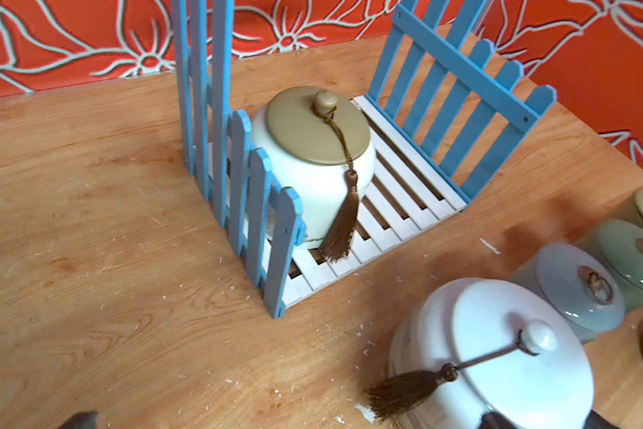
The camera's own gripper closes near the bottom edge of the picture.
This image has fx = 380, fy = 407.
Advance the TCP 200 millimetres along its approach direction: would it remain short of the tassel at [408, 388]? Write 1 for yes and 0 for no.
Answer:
0
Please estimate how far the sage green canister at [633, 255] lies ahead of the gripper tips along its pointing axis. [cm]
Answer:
about 24.3 centimetres
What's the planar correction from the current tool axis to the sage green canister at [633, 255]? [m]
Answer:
0.335 metres right, 0.107 metres down
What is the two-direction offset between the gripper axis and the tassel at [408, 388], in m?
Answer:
0.089 metres right, 0.134 metres down
